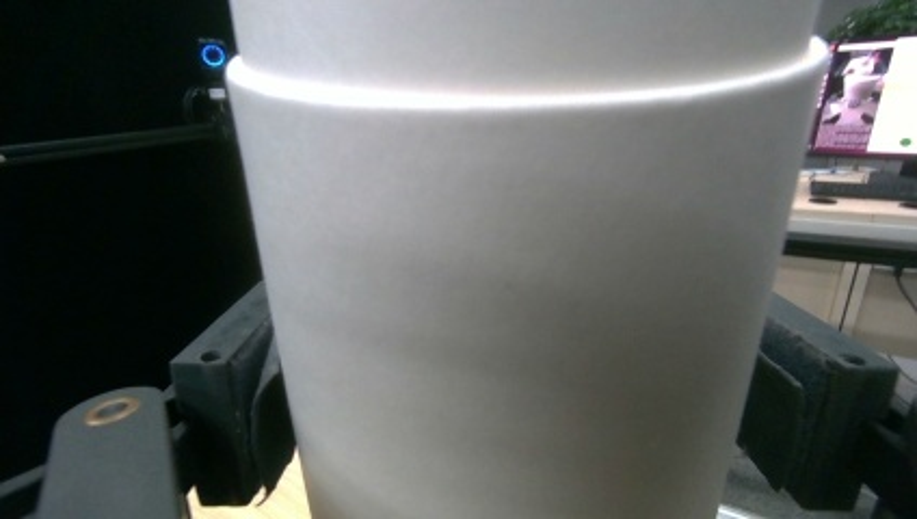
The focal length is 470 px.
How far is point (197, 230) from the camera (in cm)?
111.7
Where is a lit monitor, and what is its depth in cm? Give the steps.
Location: (870, 98)
Edges: (862, 44), (862, 154)
Apparent span = 154 - 44 = 110 px
True span ~ 34.4 cm
Distance = focal length * true span / apparent span = 470 * 34.4 / 110 = 147.0 cm
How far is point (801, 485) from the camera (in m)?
0.069
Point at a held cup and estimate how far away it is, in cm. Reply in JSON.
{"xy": [520, 301], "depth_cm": 4.3}
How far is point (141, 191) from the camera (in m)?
1.016
